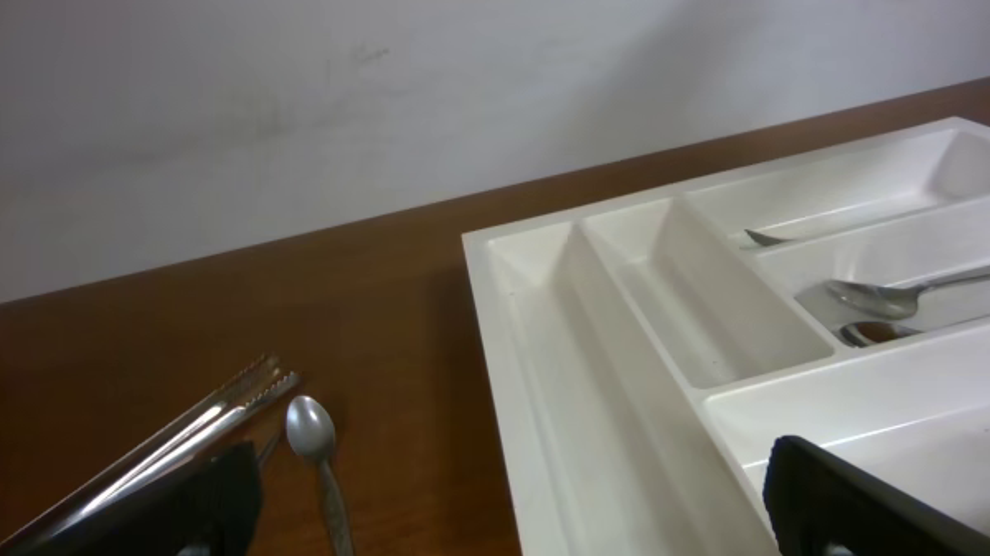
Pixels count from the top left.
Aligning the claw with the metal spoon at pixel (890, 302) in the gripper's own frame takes 0.245 m right and 0.095 m down.
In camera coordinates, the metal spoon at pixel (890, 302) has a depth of 0.347 m.
